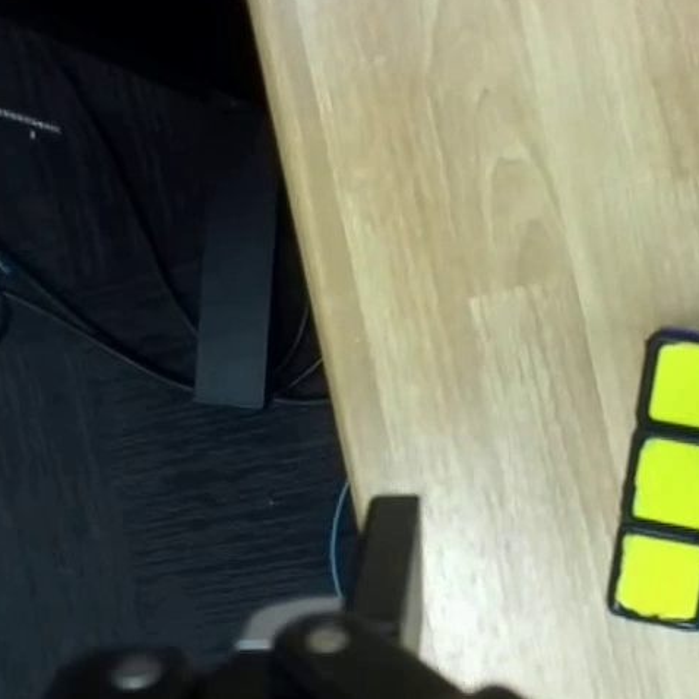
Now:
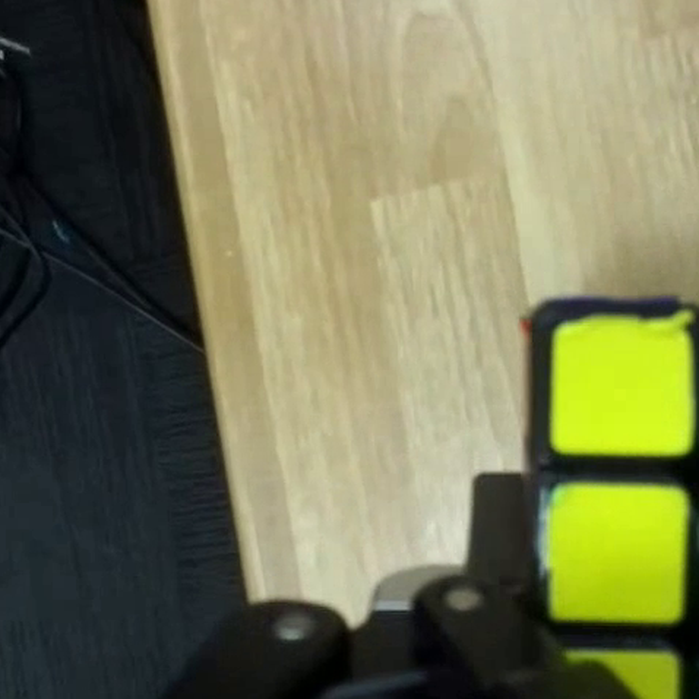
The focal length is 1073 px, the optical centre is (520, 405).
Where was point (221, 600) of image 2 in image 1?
[178, 615]
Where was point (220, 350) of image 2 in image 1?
[349, 412]
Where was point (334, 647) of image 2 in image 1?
on the gripper
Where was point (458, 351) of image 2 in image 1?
[540, 408]
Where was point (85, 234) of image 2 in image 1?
[27, 265]
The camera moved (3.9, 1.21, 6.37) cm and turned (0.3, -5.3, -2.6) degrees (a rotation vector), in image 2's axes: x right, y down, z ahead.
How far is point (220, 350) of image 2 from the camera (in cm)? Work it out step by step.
Match in image 1: (349, 412)
Lens distortion: small
With the camera's turn undone = (349, 412) rotated by (-0.3, 5.3, 2.6) degrees = (449, 412)
Disparity in x = 449 − 220 = 229 px
Pixels from centre = 449 − 520 = -71 px
Depth = (focal length × move right − pixels from centre × move ahead) ÷ disparity = (1073 × 3.9 − (-71) × 6.37) ÷ 229 = (4184.7 − (-452.27)) ÷ 229 = 4636.97 ÷ 229 = 20.2 cm
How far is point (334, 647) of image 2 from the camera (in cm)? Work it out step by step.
Match in image 1: it moves with the camera, so can't triangulate
Estimated depth ≈ 11.3 cm
